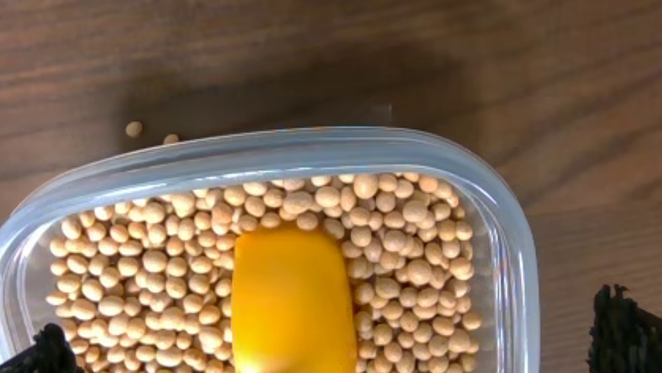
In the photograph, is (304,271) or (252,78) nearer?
(304,271)

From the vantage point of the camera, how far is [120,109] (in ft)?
0.662

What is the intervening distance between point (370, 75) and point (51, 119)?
12.9cm

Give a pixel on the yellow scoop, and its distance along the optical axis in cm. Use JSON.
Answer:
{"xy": [288, 307], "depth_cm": 15.6}

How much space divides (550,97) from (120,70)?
0.172 meters

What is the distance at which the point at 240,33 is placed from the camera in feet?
0.645

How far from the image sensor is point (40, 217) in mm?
141

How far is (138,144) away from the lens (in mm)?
205

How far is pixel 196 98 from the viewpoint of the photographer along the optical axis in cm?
20.2

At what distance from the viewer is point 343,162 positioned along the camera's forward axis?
0.470ft

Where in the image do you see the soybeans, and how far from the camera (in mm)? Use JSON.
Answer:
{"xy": [131, 274], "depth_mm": 164}

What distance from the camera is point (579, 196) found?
0.222 meters

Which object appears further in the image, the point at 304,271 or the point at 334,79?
the point at 334,79

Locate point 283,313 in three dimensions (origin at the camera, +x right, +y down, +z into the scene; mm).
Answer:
(-15, 38, 156)

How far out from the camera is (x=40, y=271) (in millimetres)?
156

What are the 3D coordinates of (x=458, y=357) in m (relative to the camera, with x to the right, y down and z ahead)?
(0.043, 0.058, 0.175)

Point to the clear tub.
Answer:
[509, 242]

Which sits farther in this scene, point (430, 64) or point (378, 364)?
point (430, 64)

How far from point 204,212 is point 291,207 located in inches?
1.09

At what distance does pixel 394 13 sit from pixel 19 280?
158mm
